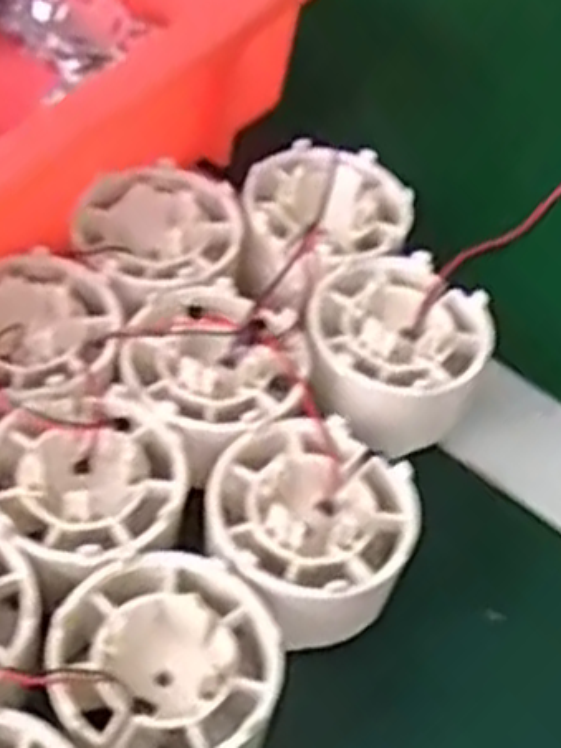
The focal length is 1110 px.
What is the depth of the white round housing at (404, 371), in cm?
33.0
